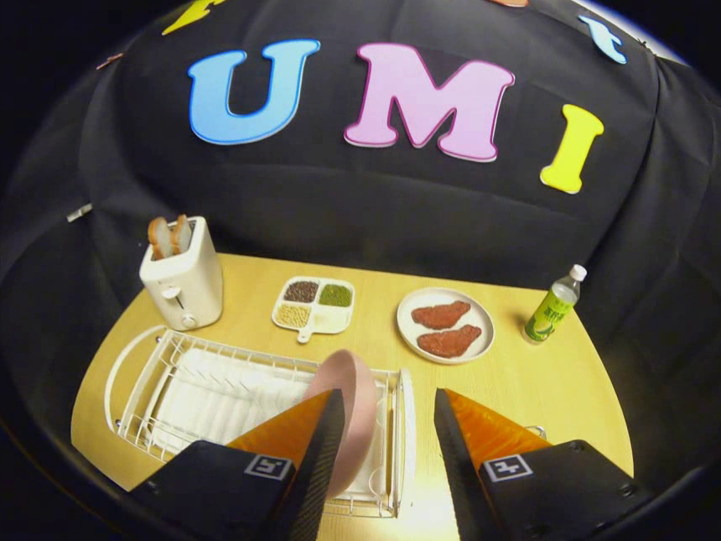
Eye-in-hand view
> What distance is the point at [564, 253] from the camera at? A rough figure will do.
~695 mm.
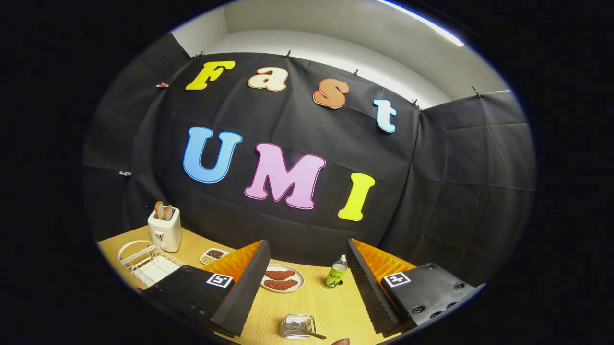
> What distance is the point at [380, 207] from the camera at? A rough figure will do.
~871 mm.
